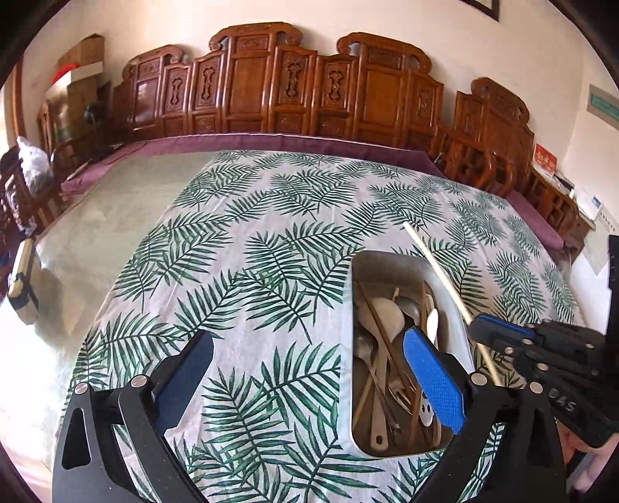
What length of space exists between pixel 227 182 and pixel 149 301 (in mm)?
299

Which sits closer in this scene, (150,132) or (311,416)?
(311,416)

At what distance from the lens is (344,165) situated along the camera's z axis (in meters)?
0.557

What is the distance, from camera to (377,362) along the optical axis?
214mm

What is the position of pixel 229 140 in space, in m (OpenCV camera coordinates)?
(-0.375, -0.584, 0.976)

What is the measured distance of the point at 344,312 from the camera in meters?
0.237

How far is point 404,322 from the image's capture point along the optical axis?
23.6 cm

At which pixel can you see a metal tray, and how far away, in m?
(386, 267), 0.269 m

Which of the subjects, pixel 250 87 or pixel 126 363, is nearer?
pixel 126 363

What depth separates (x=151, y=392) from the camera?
0.061 metres

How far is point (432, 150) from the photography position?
105.0 cm

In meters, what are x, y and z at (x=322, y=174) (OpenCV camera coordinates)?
(0.029, -0.198, 0.505)

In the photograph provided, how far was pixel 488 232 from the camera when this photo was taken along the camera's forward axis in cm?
42.6

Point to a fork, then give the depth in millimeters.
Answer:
[398,390], 197 millimeters

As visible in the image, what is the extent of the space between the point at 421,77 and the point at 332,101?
0.516 meters

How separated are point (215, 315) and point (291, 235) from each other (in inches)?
6.39

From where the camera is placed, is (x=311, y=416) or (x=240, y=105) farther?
(x=240, y=105)

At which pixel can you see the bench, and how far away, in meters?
(261,84), 0.958 meters

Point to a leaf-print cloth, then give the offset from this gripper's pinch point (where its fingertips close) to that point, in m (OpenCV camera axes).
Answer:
(251, 240), offset (-0.082, -0.068, 0.203)

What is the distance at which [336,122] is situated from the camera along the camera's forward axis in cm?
105.6

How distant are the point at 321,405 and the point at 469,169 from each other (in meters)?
0.981
